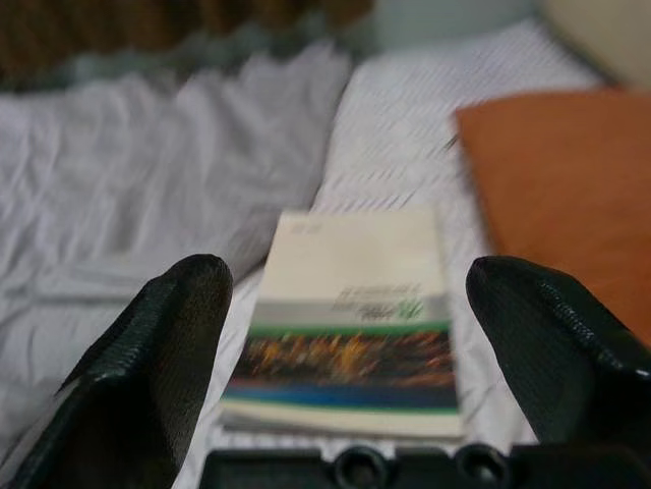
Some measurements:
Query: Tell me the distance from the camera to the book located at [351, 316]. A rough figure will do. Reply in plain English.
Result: From the lens, the book located at [351, 316] is about 0.42 m away.
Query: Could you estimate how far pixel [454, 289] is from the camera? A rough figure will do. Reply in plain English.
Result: The estimated depth of pixel [454, 289] from the camera is 0.42 m.
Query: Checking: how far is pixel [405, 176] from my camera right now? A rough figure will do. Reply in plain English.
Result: The camera sees pixel [405, 176] at a depth of 0.59 m.
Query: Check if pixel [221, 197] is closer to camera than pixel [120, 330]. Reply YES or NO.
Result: NO
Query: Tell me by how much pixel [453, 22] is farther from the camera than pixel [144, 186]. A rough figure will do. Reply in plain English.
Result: How much farther pixel [453, 22] is than pixel [144, 186] from the camera: 0.25 m.
